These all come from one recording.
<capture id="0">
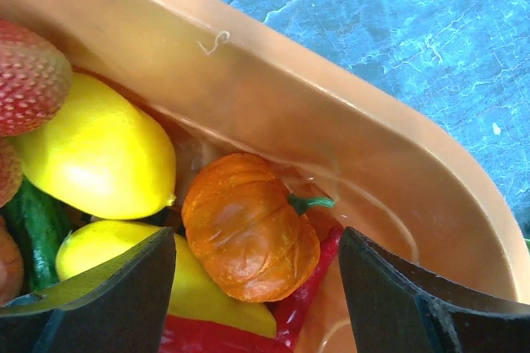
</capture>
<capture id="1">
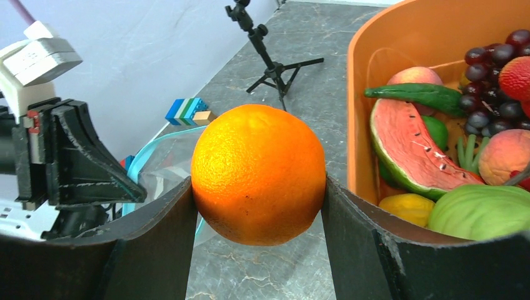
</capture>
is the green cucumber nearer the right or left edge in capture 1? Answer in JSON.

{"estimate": "right"}

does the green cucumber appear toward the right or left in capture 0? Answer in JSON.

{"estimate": "left"}

